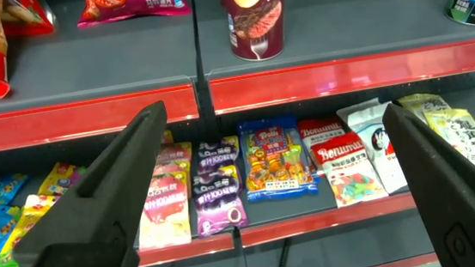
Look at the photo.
(1) Which thirds line would the red-and-white packet at (x=340, y=154) have to cross the centre of the frame to reach: right or left?
Solution: left
(2) Suppose the red-and-white packet at (x=340, y=154) gets flicked horizontally so it crosses the whole picture before leaving. Does it go left or right?
Solution: left
